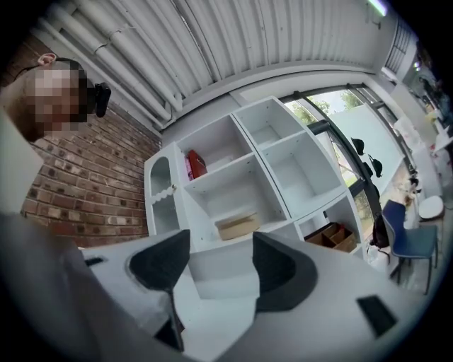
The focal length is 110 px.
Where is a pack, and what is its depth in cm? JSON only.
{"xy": [238, 225], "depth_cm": 44.2}
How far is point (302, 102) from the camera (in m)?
1.24
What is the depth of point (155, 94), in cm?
97.5
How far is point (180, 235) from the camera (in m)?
0.08
